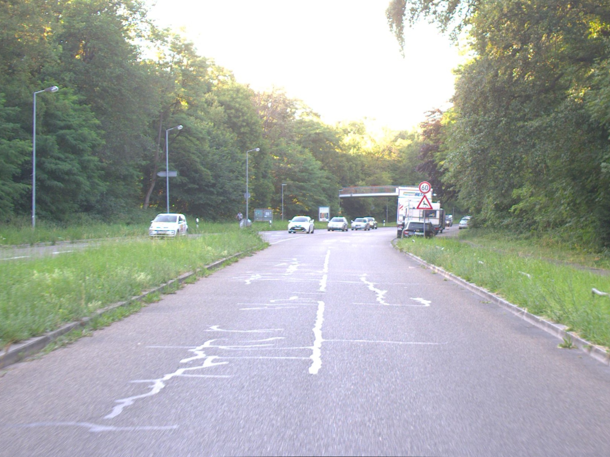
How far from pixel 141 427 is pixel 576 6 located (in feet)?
107

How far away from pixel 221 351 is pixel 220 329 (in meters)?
2.53

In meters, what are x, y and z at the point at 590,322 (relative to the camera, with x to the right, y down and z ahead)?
(3.31, 1.09, 15.10)

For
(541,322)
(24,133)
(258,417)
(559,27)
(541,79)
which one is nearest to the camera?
(258,417)

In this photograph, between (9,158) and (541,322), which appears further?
(9,158)

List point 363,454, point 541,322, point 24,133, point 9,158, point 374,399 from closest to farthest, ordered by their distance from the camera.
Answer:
point 363,454 < point 374,399 < point 541,322 < point 9,158 < point 24,133

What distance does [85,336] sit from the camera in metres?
15.5

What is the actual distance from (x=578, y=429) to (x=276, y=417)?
7.19 feet

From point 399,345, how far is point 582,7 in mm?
30674

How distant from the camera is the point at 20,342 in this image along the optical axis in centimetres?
1381

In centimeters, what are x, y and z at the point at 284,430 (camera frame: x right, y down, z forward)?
(-14, 139, 906)

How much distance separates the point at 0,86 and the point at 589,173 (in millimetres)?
37323

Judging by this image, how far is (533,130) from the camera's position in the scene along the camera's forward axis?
1614 inches

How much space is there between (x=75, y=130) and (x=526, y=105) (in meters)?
44.2

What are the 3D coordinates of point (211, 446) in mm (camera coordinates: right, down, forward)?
(-606, 1402, 8447)

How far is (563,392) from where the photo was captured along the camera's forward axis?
440 inches

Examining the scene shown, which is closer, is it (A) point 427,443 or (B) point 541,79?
(A) point 427,443

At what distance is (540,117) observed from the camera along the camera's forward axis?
41.9 m

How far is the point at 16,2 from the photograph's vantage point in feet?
237

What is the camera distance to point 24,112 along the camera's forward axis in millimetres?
76149

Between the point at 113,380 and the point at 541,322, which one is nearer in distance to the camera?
the point at 113,380

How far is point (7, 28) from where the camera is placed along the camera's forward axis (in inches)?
3115

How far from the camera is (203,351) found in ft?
46.3
